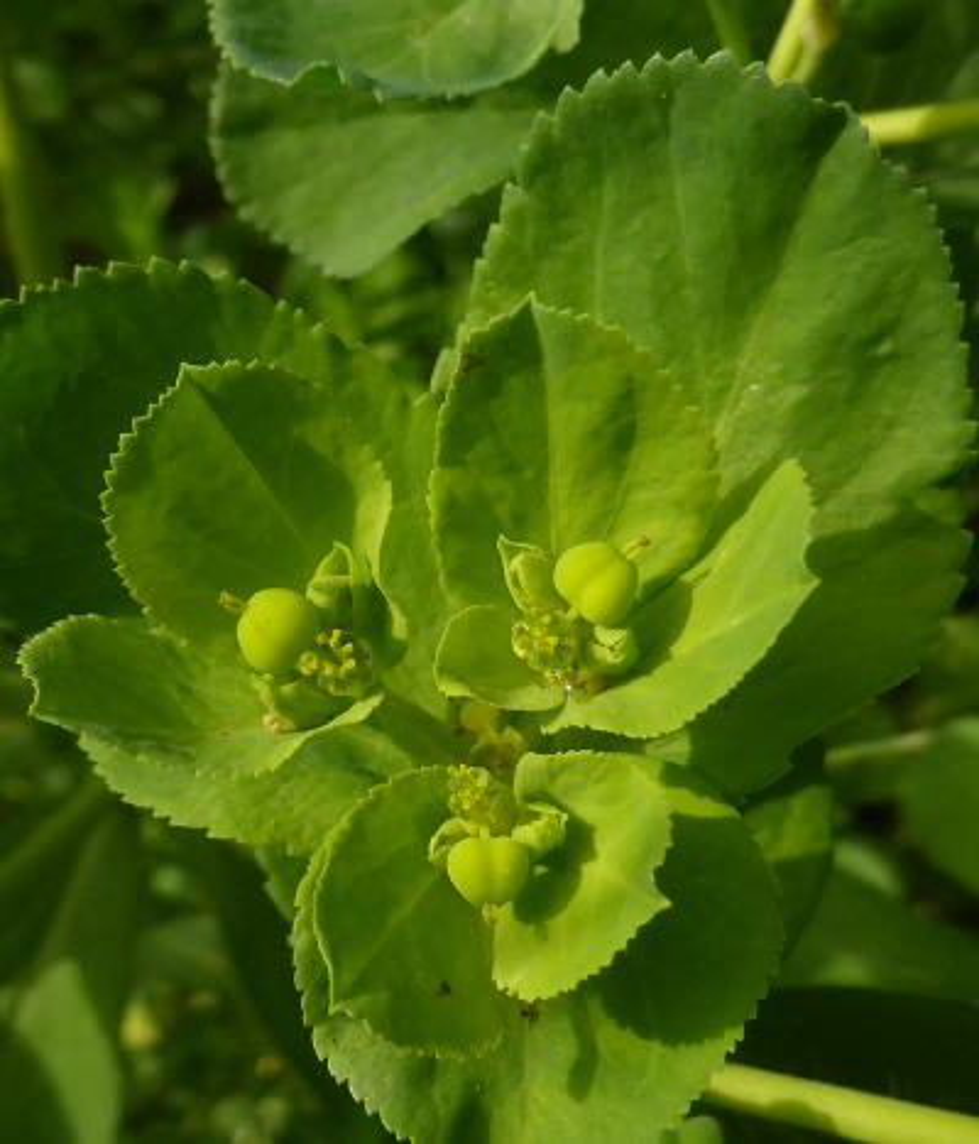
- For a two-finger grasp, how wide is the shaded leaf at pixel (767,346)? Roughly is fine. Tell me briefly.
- Measured across, the shaded leaf at pixel (767,346) comes to 18 mm.
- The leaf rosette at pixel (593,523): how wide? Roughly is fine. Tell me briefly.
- Edge to edge, the leaf rosette at pixel (593,523) spans 15 mm.
